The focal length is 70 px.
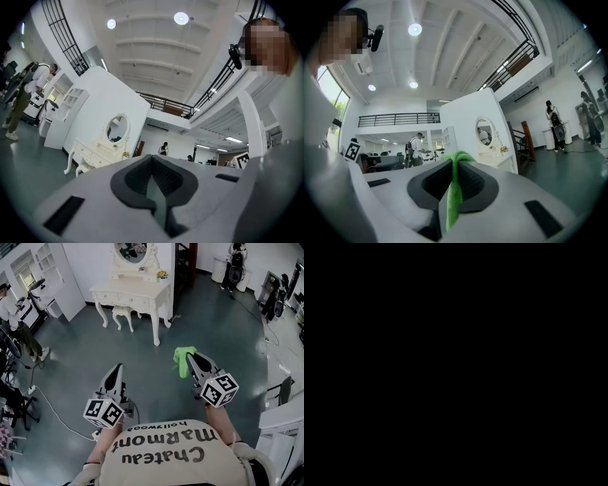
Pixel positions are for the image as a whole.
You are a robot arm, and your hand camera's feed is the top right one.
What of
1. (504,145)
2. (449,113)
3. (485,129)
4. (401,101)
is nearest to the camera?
(504,145)

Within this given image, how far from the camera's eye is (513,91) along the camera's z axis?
82.26 inches

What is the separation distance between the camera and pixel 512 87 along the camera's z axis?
6.877 ft

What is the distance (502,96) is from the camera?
254.8cm

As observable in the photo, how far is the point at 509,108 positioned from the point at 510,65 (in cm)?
206.0

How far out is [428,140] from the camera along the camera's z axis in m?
4.311

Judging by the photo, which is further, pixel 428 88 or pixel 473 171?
pixel 428 88

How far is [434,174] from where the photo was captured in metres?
0.063

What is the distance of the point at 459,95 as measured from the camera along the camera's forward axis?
6.951 meters

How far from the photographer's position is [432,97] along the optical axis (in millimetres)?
5754

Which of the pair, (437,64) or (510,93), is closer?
(510,93)

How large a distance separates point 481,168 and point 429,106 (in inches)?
245.05

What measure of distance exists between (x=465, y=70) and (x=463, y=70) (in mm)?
153

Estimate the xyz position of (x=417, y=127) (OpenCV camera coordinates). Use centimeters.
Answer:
(-256.6, 24.7, 447.2)

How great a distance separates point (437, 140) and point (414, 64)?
5.480m

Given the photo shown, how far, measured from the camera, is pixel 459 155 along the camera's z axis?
0.328ft

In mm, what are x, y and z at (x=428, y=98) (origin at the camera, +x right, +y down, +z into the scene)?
(-2287, -2079, 5603)
